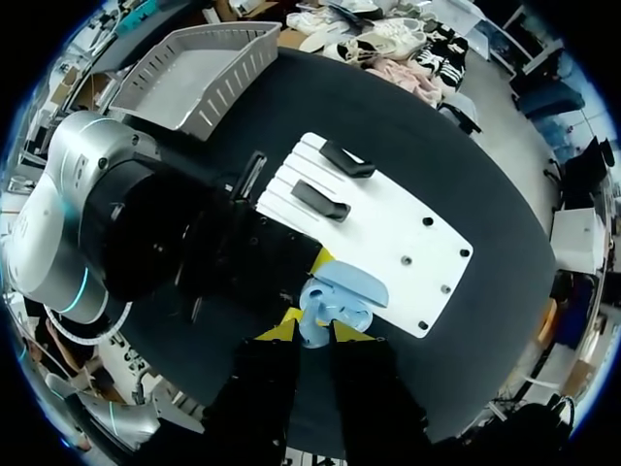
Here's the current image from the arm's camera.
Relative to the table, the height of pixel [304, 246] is 13.2 cm.
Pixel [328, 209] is 3.1 cm above the table.
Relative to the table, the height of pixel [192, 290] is 14.0 cm.
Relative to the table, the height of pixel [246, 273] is 13.4 cm.
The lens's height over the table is 25.8 cm.
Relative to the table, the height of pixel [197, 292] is 13.9 cm.
